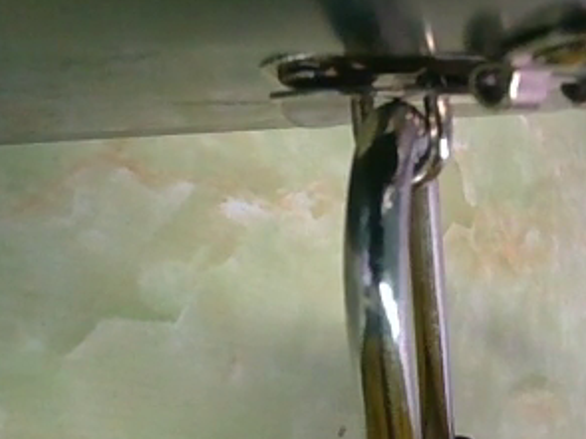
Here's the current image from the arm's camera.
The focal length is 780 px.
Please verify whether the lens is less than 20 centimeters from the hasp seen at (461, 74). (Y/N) Y.
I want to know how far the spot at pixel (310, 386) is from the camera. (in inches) 7.8 inches.
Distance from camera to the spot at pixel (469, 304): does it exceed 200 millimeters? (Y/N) Y.
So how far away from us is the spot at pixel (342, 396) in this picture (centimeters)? 20.9 centimeters.
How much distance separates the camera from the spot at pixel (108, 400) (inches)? 5.8 inches.
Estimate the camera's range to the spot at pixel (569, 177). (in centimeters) 40.3 centimeters.
